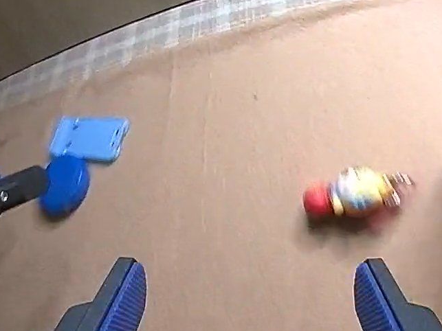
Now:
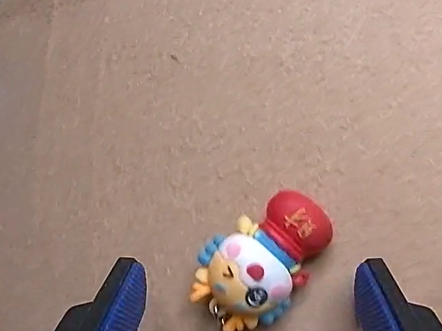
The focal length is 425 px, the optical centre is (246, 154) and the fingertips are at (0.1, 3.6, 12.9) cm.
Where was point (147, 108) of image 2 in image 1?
[238, 127]
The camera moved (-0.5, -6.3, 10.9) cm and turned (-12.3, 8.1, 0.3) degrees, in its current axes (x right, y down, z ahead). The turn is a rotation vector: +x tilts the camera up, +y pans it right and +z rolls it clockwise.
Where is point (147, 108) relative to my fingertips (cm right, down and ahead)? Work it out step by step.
Same point in image 1: (238, 127)
Lens distortion: small
With the camera's turn undone = (238, 127) rotated by (12.3, -8.1, -0.3) degrees = (175, 32)
Parallax in y = 32 - 108 = -76 px
Pixels from centre = 32 - 154 = -122 px
Depth = (focal length * move down - pixels from centre * move ahead) / parallax = (425 * (-6.3) - (-122) * 10.9) / (-76) = (-2677.5 - (-1329.8)) / (-76) = -1347.7 / (-76) = 17.7 cm
Right of the camera ≈ -4.3 cm
Down from the camera ≈ -2.0 cm
Offset = (right, down, depth) - fingertips = (-4.3, -2.0, 17.7) - (0.1, 3.6, 12.9) = (-4.4, -5.6, 4.8) cm
Between the fingers? no
